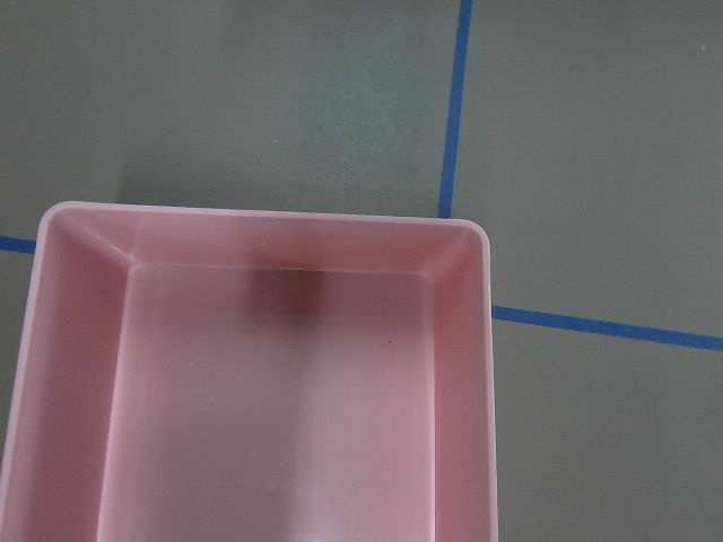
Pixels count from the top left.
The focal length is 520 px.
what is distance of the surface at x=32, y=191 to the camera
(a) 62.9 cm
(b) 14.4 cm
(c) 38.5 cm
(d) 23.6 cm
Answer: (c) 38.5 cm
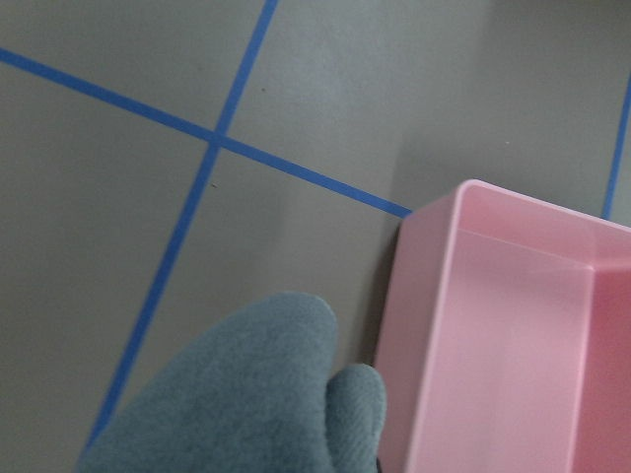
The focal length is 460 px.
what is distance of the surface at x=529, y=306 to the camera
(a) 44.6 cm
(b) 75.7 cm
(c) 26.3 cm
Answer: (a) 44.6 cm
